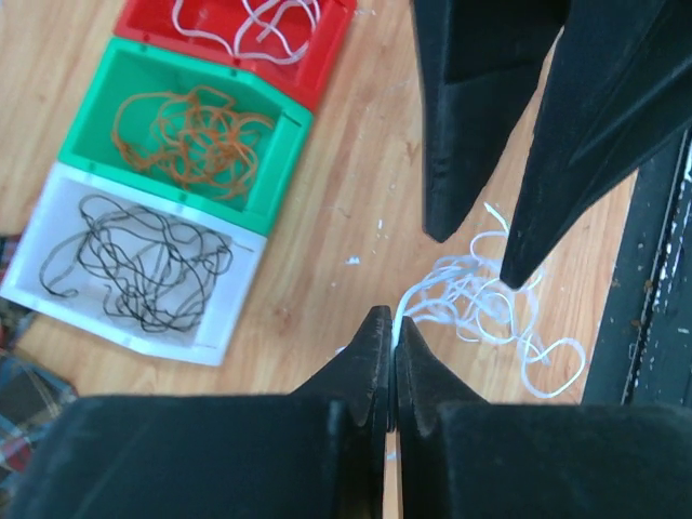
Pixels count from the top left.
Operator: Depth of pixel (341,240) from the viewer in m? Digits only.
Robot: 0.442
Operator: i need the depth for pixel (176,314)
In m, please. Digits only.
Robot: 0.455
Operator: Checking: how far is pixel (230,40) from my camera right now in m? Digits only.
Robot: 0.492
